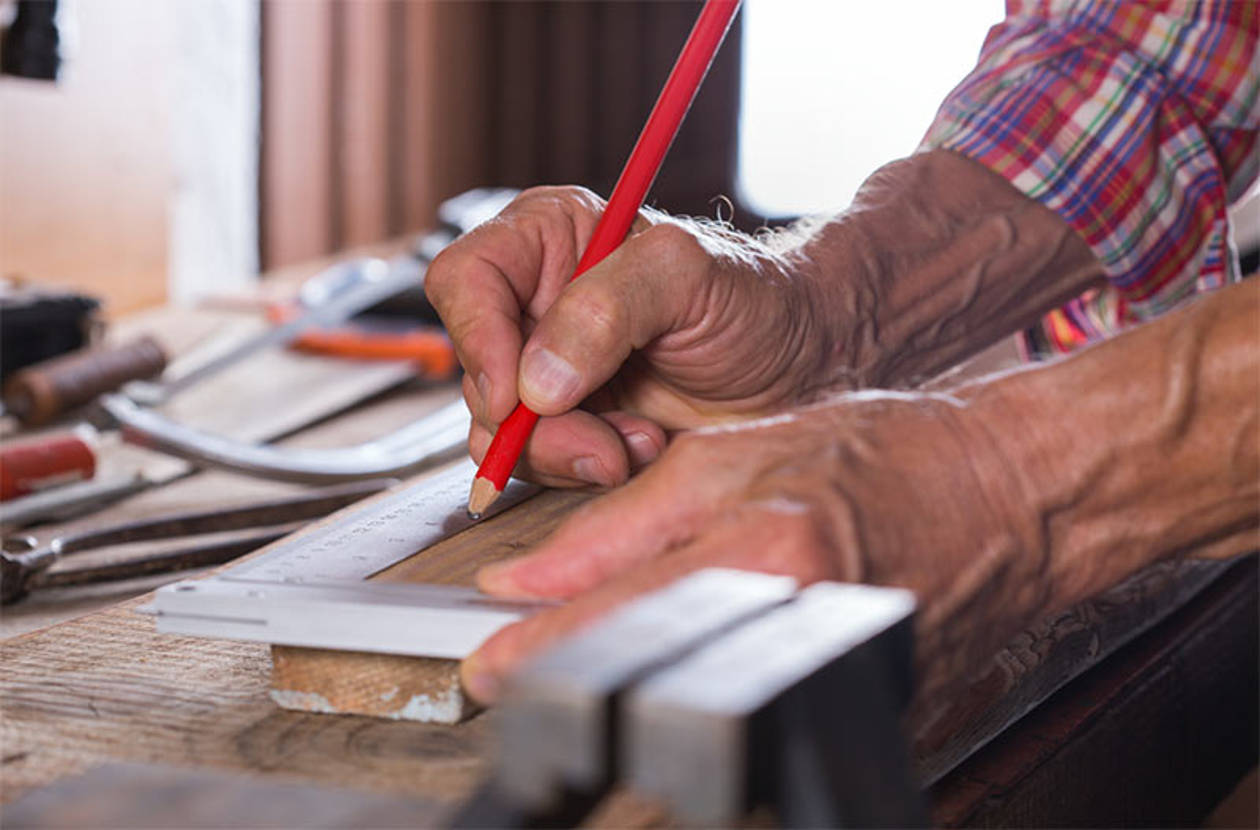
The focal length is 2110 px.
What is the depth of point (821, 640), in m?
0.504
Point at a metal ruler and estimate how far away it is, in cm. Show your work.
Pixel: (340, 591)
Edge pixels: (142, 610), (536, 490)
Size in the image = sqrt((536 - 142)**2 + (610 - 490)**2) = 412 px
Real size ~ 12.1 cm
Distance from the camera = focal length * real size / size in the image = 2110 * 12.1 / 412 = 62.0 cm
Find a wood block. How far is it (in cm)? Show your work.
Pixel: (413, 673)
Edge pixels: (303, 711), (589, 493)
Size in the image = sqrt((589 - 303)**2 + (711 - 493)**2) = 360 px
Real size ~ 10.5 cm
Distance from the camera = focal length * real size / size in the image = 2110 * 10.5 / 360 = 61.5 cm
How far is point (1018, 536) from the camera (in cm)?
61.8
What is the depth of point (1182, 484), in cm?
65.2
